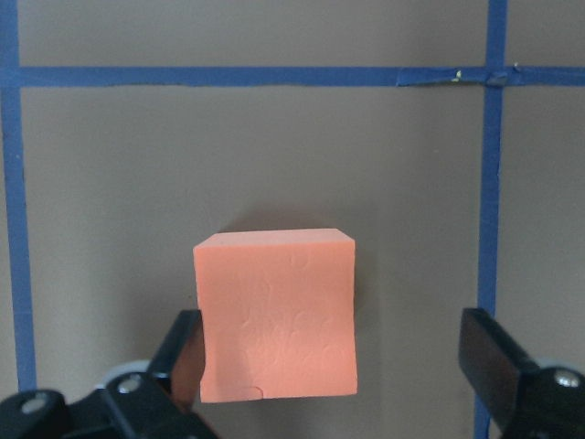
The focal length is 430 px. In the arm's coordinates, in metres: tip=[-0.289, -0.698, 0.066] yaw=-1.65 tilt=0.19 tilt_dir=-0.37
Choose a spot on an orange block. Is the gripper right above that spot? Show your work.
Orange block: pixel (275, 315)
Spot straight below the gripper: (330, 320)
Gap right in the image ≈ -0.020 m
Gap up in the image ≈ 0.002 m
Image right, in the arm's axes = (cos(yaw), sin(yaw)) = (cos(-1.65), sin(-1.65)) = (-0.079, -0.997)
Image up, in the arm's axes = (-sin(yaw), cos(yaw)) = (0.997, -0.079)
Move = gap right * image right + gap up * image up = -0.020 * (-0.079, -0.997) + 0.002 * (0.997, -0.079) = (0.004, 0.020) m
Target = tip + move = (-0.289, -0.698) + (0.004, 0.020) = (-0.285, -0.678) m
Distance to move = sqrt(0.004^2 + 0.020^2) = 0.02040 m
Lined up (within 0.02 m)? 0.02040 >= 0.02, so no
